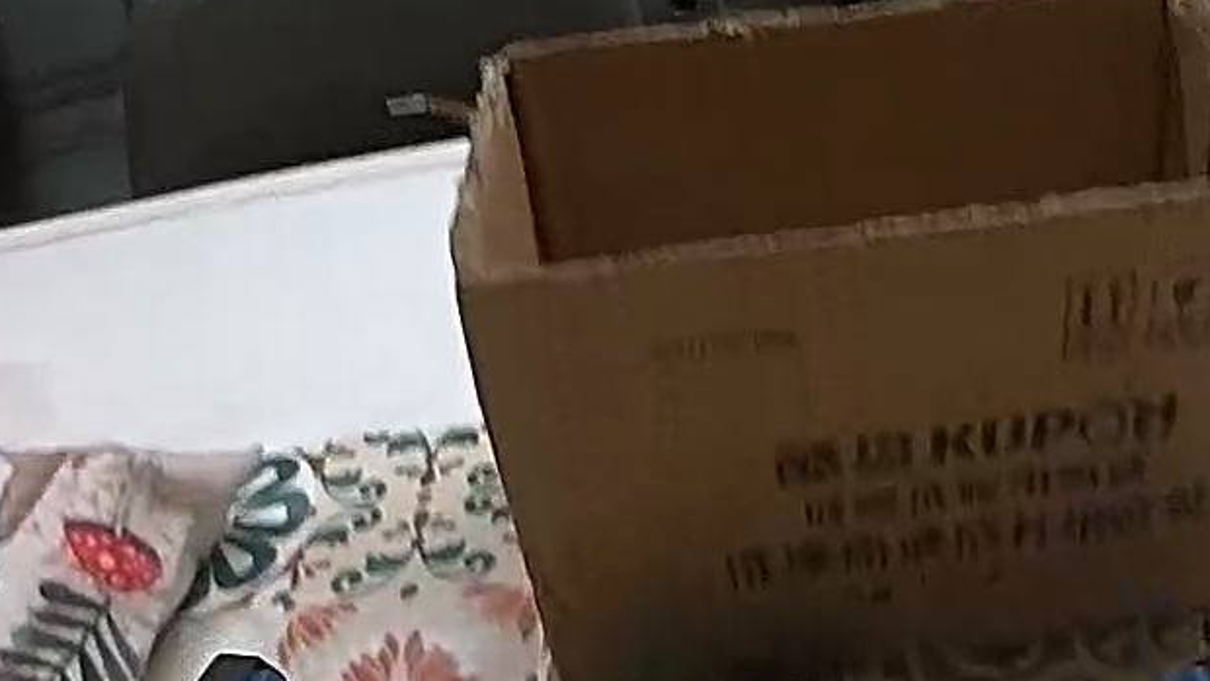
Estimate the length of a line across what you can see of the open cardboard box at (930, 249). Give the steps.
Actual size ≈ 20.8 cm
Opposite edges: (898, 3), (986, 661)
Apparent size = √((986 − 898)² + (661 − 3)²) = 664 px
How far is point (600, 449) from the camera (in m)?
0.28
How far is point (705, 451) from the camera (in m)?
0.28
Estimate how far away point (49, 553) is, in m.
0.34
